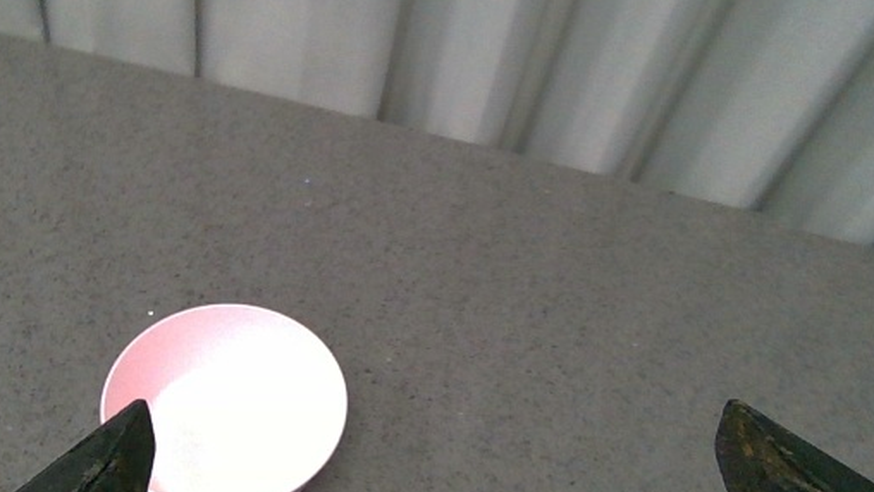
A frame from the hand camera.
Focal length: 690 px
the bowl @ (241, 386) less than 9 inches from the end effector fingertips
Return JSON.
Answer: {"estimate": false}
